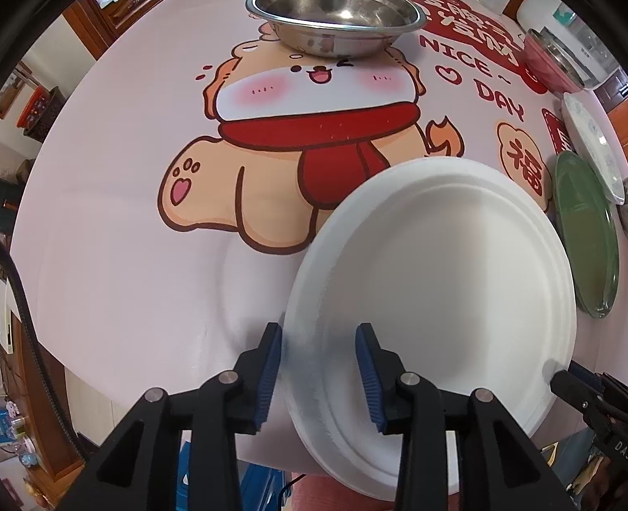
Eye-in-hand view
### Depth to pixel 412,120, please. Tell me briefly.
It's roughly 158 mm from the lens.

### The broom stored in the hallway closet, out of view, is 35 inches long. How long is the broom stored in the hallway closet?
The broom is 35 inches long.

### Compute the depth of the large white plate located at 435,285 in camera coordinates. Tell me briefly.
Looks like 134 mm.

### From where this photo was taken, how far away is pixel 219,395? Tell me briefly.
Depth: 65 mm.

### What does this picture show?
A black robotic gripper reaches toward a white plate on a pale pink table covering printed with a cartoon animal, with bowls and other plates near the edge.

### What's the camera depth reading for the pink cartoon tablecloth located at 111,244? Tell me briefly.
139 mm, roughly.

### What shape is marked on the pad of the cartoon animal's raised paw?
A pink heart

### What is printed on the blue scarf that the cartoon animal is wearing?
The cartoon animal's scarf is red, not blue, and it looks plain.

